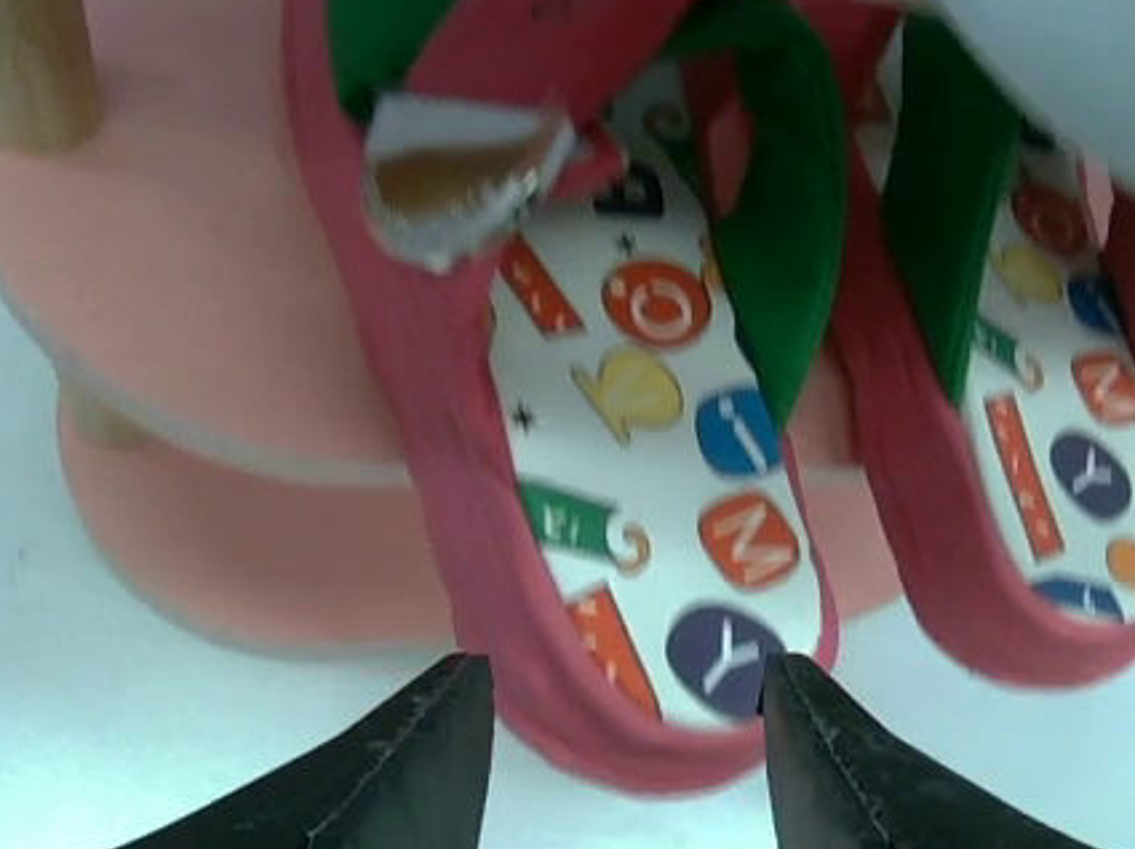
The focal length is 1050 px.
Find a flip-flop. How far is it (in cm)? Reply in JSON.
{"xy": [591, 367], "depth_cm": 22.8}
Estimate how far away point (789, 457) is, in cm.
24.3
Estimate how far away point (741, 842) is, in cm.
9.6
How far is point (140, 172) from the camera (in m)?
0.242
